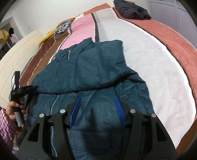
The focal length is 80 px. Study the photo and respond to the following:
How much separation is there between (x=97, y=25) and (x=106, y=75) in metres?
0.80

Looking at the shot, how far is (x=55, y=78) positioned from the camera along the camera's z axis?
25.5 centimetres

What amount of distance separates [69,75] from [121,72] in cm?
16.1

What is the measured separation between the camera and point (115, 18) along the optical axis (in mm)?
738

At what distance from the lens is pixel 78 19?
870mm

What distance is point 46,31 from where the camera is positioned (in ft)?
3.69

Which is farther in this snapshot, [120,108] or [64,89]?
[64,89]

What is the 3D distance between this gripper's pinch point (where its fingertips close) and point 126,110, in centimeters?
5.9

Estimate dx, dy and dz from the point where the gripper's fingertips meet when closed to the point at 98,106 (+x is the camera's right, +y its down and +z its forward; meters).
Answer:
(0.002, 0.030, 0.045)

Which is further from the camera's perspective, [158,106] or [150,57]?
[150,57]

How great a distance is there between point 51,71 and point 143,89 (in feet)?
1.15

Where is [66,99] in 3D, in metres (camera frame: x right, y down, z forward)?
(-0.095, 0.063, 0.210)

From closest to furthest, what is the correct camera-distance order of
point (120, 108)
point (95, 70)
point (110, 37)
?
point (120, 108), point (95, 70), point (110, 37)

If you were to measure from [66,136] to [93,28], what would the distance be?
837 millimetres

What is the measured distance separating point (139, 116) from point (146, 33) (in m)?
0.48

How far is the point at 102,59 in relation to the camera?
0.21 m

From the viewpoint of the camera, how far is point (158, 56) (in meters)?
0.20

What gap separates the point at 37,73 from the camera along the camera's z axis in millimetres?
509

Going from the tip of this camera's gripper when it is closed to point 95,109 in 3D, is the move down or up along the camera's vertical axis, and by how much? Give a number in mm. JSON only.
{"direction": "down", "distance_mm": 38}

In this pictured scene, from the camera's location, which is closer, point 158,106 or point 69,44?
point 158,106

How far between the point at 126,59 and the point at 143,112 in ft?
0.60

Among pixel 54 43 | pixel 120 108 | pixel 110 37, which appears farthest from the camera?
pixel 54 43

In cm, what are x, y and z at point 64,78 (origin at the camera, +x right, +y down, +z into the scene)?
(-11.3, -0.2, 23.7)

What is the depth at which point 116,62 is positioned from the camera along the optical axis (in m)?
0.19

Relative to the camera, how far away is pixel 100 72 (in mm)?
195

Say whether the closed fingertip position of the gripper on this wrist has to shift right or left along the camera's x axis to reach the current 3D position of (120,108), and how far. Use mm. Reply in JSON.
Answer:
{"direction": "right", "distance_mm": 28}

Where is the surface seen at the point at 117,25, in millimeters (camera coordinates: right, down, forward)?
(169, -455, 512)
